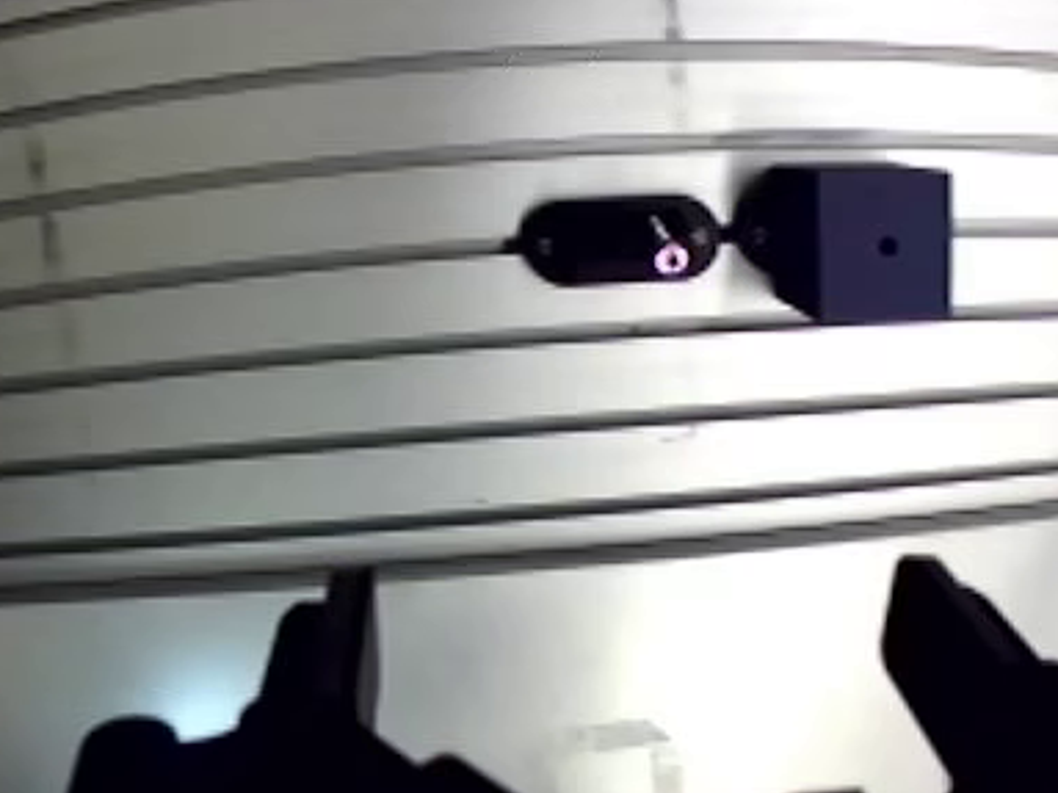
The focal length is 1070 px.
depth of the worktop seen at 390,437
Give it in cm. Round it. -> 59 cm
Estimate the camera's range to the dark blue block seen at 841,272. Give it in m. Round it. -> 0.48 m
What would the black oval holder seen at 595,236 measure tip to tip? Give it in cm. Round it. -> 12 cm
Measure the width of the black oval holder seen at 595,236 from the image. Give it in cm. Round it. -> 5 cm
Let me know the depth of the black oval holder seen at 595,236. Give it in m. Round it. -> 0.53 m
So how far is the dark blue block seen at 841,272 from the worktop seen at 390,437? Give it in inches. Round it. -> 10 in
